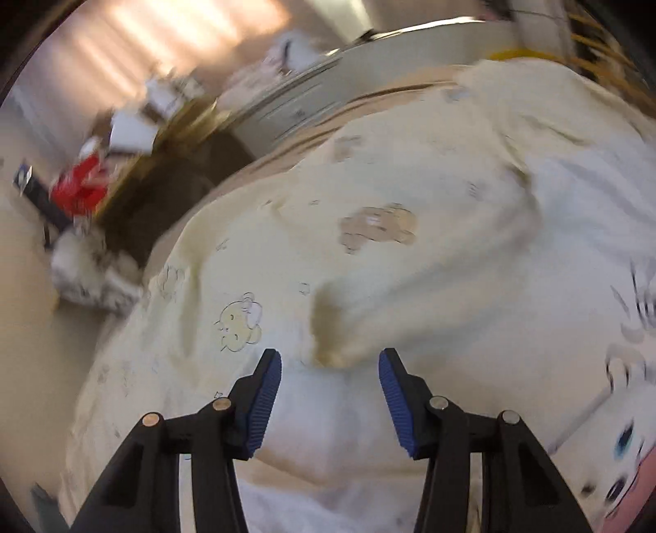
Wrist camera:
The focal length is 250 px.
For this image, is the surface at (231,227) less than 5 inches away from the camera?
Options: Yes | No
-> No
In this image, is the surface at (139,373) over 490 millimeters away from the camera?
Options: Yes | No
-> No
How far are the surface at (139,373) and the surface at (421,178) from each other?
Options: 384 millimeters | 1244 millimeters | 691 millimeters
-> 384 millimeters
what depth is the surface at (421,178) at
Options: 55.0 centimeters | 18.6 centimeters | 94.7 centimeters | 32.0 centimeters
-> 18.6 centimeters
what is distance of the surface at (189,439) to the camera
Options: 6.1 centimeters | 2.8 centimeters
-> 6.1 centimeters
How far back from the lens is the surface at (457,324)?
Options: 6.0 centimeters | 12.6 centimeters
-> 12.6 centimeters
